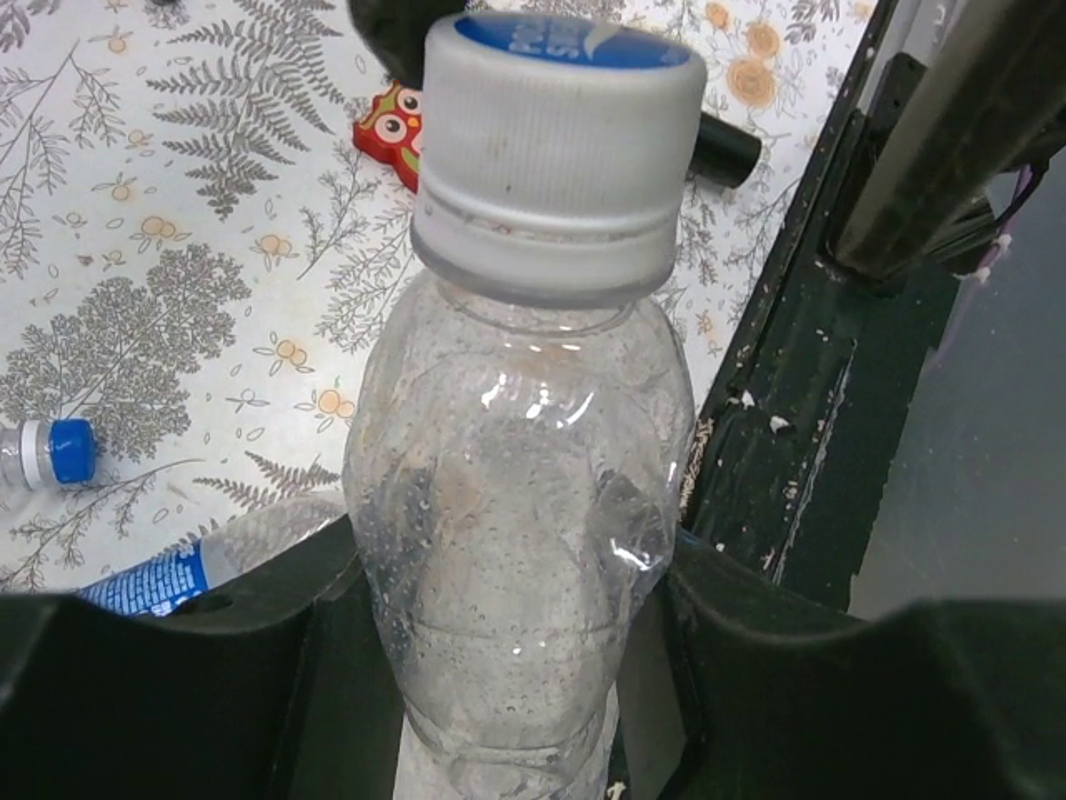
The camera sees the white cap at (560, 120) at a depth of 0.059m.
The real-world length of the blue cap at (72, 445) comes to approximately 0.029m.
